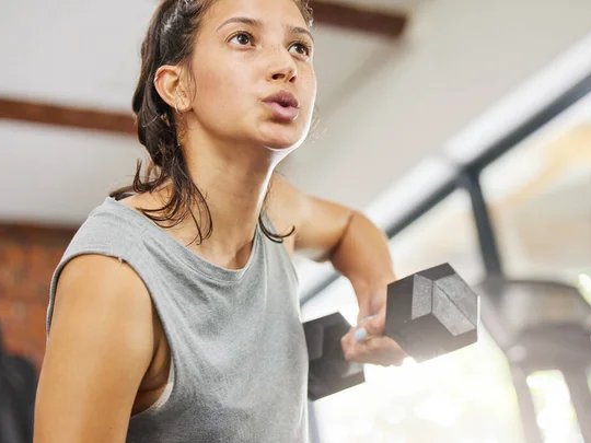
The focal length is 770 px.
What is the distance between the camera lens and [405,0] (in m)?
3.16

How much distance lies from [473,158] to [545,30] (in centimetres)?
64

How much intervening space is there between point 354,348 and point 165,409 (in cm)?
35

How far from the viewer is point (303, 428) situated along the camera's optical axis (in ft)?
3.69

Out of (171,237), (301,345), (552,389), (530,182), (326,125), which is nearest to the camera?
(171,237)

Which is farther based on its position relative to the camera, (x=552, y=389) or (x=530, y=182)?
(x=530, y=182)

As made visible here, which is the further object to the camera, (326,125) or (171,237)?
(326,125)

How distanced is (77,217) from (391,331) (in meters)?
3.88

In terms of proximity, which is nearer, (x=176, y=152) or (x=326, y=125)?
(x=176, y=152)

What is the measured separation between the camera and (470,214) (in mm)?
2996

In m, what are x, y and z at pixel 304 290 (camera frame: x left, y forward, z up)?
(-0.05, 4.08, -0.37)

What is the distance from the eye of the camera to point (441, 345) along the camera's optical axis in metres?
1.03

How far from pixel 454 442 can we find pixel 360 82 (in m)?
1.64

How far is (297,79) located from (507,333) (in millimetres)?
1227

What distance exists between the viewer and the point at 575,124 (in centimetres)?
256

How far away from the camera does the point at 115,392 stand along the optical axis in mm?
836

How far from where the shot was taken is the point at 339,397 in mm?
3799

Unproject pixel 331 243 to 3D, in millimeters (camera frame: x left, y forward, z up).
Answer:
(-62, 1341, -38)

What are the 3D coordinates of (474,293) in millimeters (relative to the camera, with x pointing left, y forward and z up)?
(-241, 1029, -97)

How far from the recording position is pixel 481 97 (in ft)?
8.77

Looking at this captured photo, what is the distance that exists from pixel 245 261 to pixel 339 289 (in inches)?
110

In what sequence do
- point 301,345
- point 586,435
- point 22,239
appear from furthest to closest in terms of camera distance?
1. point 22,239
2. point 586,435
3. point 301,345

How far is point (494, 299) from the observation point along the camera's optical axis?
2064 mm
